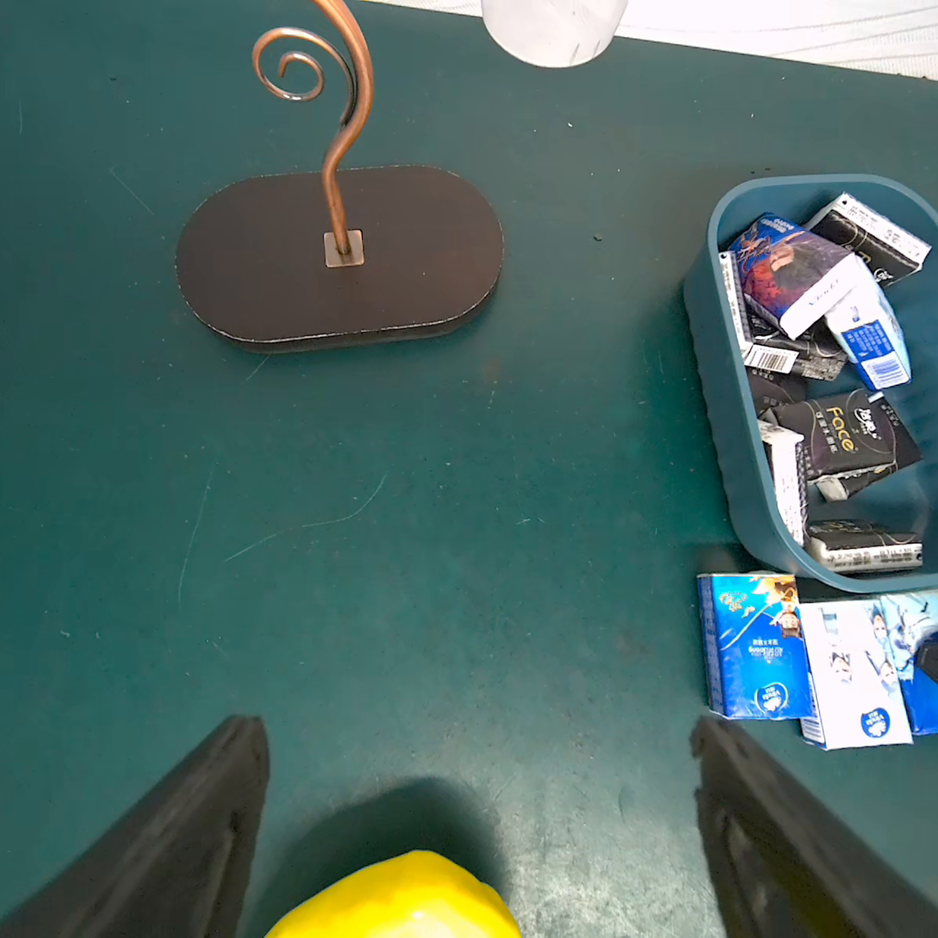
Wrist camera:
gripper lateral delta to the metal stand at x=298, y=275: left by 0.120m
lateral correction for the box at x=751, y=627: right
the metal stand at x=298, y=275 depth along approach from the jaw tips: 0.297m
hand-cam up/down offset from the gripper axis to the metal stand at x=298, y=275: up by 0.031m
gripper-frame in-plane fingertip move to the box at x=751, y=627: right by 0.155m; down by 0.130m
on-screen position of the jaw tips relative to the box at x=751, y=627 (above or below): below
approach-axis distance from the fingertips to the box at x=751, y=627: 0.164m
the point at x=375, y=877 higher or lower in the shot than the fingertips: lower
